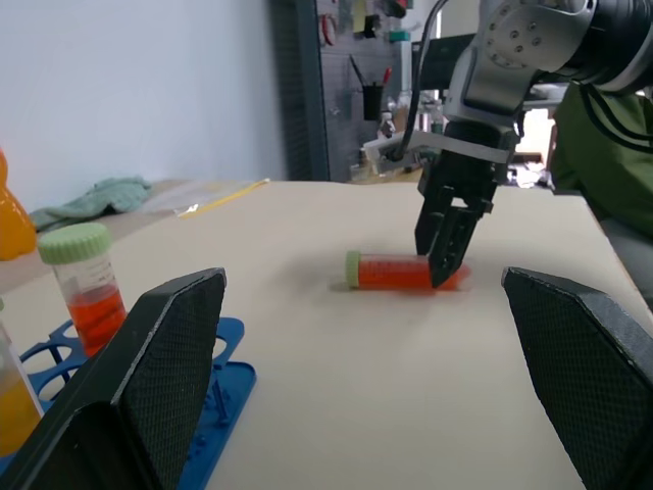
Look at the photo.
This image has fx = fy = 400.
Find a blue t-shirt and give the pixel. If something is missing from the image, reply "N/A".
N/A
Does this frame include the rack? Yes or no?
Yes
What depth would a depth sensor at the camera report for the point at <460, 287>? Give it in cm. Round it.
I'd say 36 cm.
